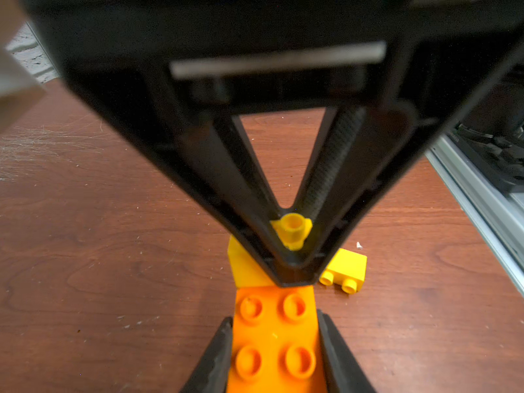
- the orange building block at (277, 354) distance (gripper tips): 1.8cm
